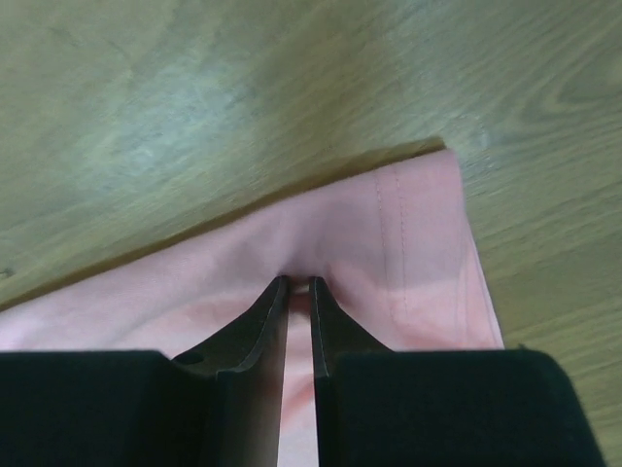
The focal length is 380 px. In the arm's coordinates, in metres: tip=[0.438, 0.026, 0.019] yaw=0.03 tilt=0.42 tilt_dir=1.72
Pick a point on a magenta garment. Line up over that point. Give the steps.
Magenta garment: at (383, 233)
Where the gripper would land: (298, 285)
Error right in the image ≈ 0.032 m
Error up in the image ≈ 0.023 m
Image right, in the arm's axes = (cos(yaw), sin(yaw)) = (cos(0.03), sin(0.03)) = (1.000, 0.030)
Image up, in the arm's axes = (-sin(yaw), cos(yaw)) = (-0.030, 1.000)
Move = error right · image right + error up · image up = 0.032 · (1.000, 0.030) + 0.023 · (-0.030, 1.000) = (0.031, 0.024) m
Goal = tip + move = (0.438, 0.026) + (0.031, 0.024) = (0.469, 0.050) m
Distance to move = √(0.031² + 0.024²) = 0.039 m
Lined up to begin with (within 0.02 m)? 0.039 ≥ 0.02, so no
